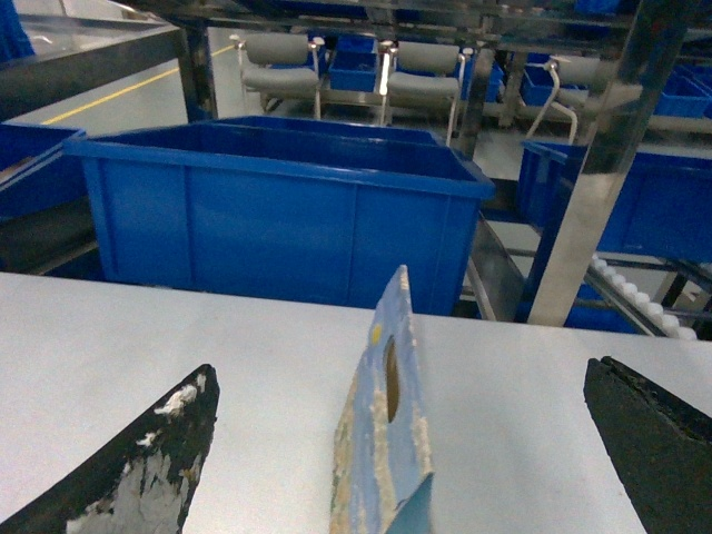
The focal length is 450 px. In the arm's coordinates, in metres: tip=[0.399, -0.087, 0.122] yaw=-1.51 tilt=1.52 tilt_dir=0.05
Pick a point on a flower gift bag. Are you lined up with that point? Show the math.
Flower gift bag: pixel (384, 446)
Where the gripper would land if lowered vertically: below the image
Error right in the image ≈ 0.006 m
Error up in the image ≈ 0.048 m
Image right, in the arm's axes = (cos(yaw), sin(yaw)) = (cos(-1.51), sin(-1.51)) = (0.061, -0.998)
Image up, in the arm's axes = (-sin(yaw), cos(yaw)) = (0.998, 0.061)
Move = error right · image right + error up · image up = 0.006 · (0.061, -0.998) + 0.048 · (0.998, 0.061) = (0.048, -0.003) m
Target = tip + move = (0.399, -0.087) + (0.048, -0.003) = (0.447, -0.090) m
Distance to move = √(0.048² + (-0.003)²) = 0.048 m
Lined up (within 0.02 m)? 0.048 ≥ 0.02, so no
